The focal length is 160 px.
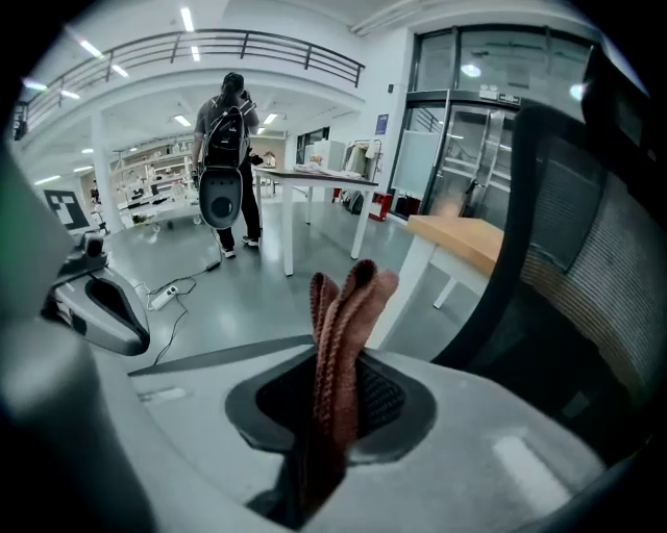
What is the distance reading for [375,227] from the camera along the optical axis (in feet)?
8.173

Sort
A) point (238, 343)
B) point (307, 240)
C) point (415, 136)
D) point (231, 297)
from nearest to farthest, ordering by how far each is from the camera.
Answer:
point (238, 343) → point (231, 297) → point (307, 240) → point (415, 136)

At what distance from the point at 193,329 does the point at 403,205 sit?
3563mm

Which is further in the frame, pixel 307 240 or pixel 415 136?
pixel 415 136

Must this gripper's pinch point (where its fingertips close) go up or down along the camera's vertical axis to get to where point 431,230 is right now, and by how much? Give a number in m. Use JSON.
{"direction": "up", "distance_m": 0.126}

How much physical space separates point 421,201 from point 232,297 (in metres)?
3.115

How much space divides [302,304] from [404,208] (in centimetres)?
289.8

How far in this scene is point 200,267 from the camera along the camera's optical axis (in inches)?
46.08

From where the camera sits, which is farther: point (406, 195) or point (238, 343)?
point (406, 195)

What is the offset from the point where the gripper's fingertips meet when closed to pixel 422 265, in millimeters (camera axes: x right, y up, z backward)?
(185, 63, -196)

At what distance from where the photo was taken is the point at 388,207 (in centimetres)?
275.0

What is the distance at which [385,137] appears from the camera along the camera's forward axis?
236.6 cm

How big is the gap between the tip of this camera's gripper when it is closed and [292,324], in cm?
86.9

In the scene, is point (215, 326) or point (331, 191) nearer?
point (215, 326)

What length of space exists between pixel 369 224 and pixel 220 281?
2.257 m

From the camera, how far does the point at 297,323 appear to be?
2.971 ft

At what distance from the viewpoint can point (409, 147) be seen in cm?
238.3

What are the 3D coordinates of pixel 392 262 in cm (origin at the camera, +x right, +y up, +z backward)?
(60.0, 8.6, -163.3)

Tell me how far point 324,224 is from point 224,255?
1.426m

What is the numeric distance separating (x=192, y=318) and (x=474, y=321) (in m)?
1.266

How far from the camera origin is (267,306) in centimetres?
97.1

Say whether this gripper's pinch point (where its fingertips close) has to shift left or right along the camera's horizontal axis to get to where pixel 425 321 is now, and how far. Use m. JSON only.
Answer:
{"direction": "right", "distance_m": 0.651}

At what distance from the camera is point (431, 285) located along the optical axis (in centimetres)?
138.5

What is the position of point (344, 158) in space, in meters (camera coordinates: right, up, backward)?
(0.193, 2.635, -3.249)

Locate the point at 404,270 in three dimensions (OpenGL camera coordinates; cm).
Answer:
(15.7, 0.2, -34.5)

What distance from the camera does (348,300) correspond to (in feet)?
0.306

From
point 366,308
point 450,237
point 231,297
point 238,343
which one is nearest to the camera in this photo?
point 366,308
